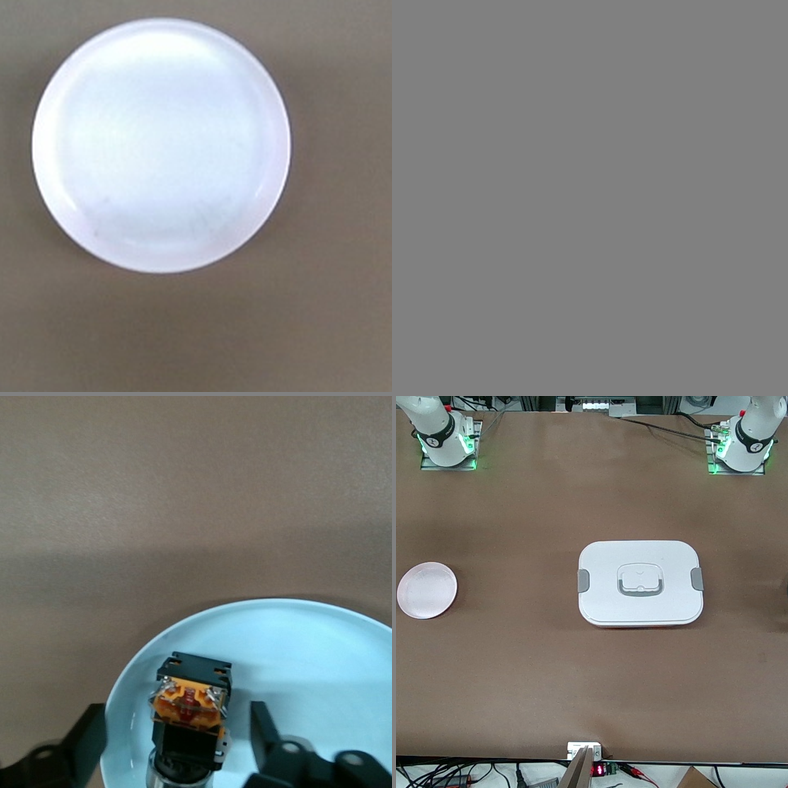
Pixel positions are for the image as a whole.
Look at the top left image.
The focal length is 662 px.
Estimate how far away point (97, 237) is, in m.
0.504
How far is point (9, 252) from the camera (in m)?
0.510
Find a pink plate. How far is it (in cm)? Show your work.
Location: (162, 144)
Endpoints: (31, 146), (290, 146)
Apparent size = 290 - 31 = 259 px
Real size ≈ 18.6 cm
Depth = focal length · real size / apparent size = 662 · 18.6 / 259 = 47.5 cm
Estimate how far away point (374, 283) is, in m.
0.554
